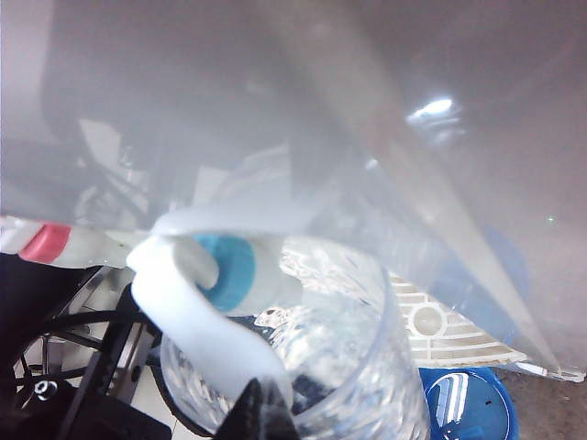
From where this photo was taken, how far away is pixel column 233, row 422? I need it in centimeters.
Its depth is about 8 centimeters.
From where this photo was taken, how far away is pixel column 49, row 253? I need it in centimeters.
Its depth is about 18 centimeters.
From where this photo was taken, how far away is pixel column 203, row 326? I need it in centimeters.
Its depth is about 10 centimeters.
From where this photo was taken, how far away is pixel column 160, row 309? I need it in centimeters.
Its depth is about 10 centimeters.
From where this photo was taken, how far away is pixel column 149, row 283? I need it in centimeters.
Its depth is about 10 centimeters.
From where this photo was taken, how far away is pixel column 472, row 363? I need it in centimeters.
Its depth is about 25 centimeters.
